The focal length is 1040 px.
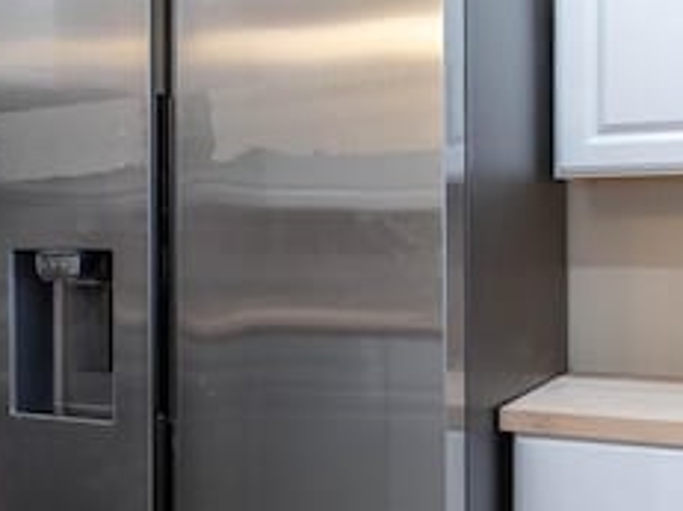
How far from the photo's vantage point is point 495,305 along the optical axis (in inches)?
70.7

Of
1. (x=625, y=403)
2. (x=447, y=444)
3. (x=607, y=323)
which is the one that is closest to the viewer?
(x=447, y=444)

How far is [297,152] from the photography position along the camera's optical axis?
5.52ft

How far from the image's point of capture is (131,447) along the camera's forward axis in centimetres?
179

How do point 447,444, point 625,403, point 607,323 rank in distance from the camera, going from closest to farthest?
point 447,444
point 625,403
point 607,323

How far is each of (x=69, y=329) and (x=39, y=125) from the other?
15.8 inches

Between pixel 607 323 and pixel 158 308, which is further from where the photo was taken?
pixel 607 323

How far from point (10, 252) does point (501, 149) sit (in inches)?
36.0

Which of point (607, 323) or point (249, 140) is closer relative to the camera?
point (249, 140)

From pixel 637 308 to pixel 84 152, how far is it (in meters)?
1.20

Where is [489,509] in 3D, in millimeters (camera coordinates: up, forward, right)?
(-429, 1759, 243)

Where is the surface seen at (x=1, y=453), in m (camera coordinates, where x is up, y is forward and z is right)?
(-0.38, 1.89, -0.65)

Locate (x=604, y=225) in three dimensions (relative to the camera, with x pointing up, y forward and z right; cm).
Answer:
(6, 232, 55)

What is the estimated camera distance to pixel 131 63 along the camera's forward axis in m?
1.83

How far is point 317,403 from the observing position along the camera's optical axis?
1.65 m

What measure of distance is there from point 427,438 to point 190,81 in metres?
0.72

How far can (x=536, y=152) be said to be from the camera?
206cm

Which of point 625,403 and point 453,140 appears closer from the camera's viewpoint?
point 453,140

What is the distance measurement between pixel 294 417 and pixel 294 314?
17 cm

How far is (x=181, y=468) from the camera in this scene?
174 cm

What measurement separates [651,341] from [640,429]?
0.58m

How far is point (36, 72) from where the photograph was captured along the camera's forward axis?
1910mm

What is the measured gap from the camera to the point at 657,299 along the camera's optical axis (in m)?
2.28
